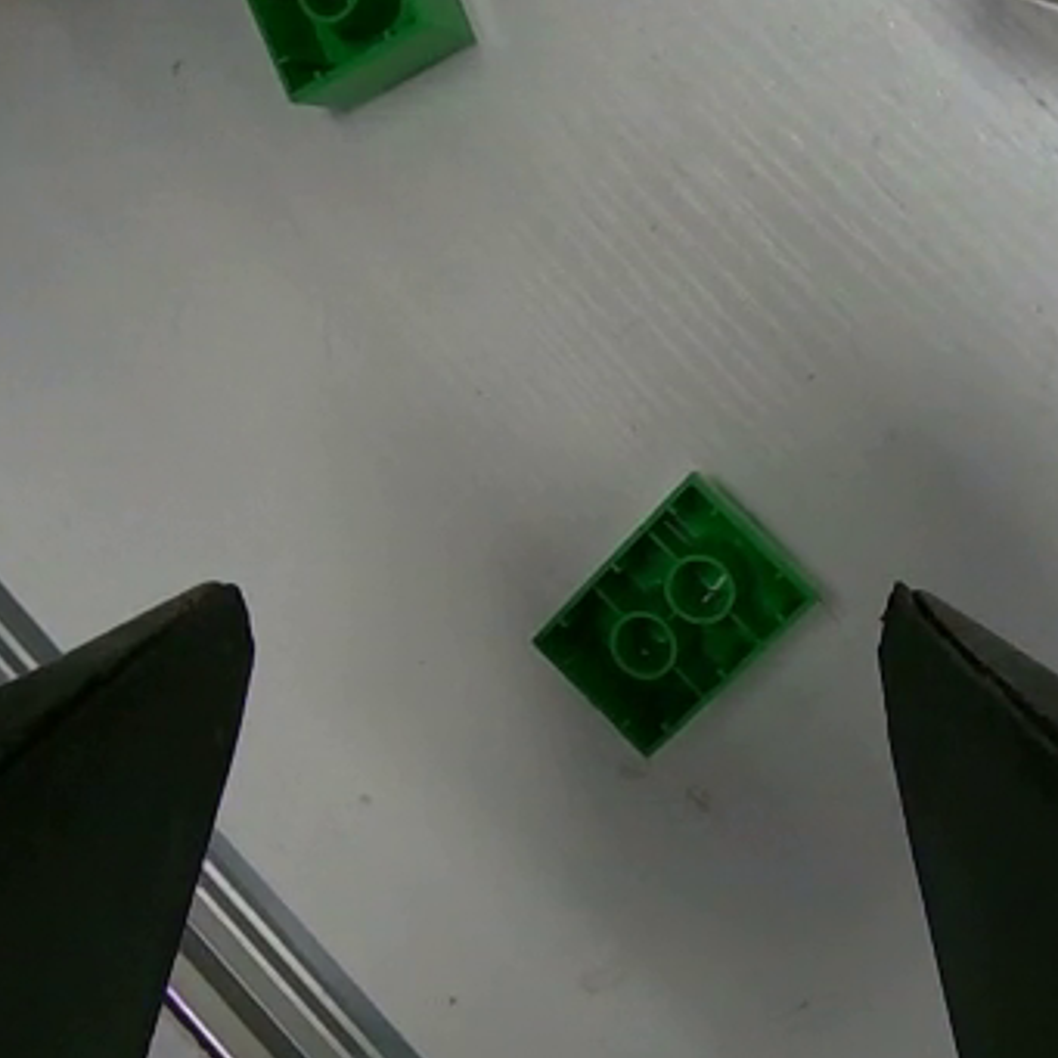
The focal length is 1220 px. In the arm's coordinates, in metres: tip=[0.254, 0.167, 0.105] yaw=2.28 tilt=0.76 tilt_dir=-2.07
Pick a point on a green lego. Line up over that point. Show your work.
Green lego: pixel (699, 587)
Where the gripper would land: (714, 499)
Gap right in the image ≈ -0.003 m
Gap up in the image ≈ -0.017 m
Image right, in the arm's axes = (cos(yaw), sin(yaw)) = (cos(2.28), sin(2.28)) = (-0.651, 0.759)
Image up, in the arm's axes = (-sin(yaw), cos(yaw)) = (-0.759, -0.651)
Move = gap right · image right + gap up · image up = -0.003 · (-0.651, 0.759) + (-0.017) · (-0.759, -0.651) = (0.015, 0.009) m
New position = tip + move = (0.254, 0.167) + (0.015, 0.009) = (0.269, 0.176) m
Distance to move = √(0.015² + 0.009²) = 0.017 m
Lined up already (within 0.02 m)? 0.017 < 0.02, so yes
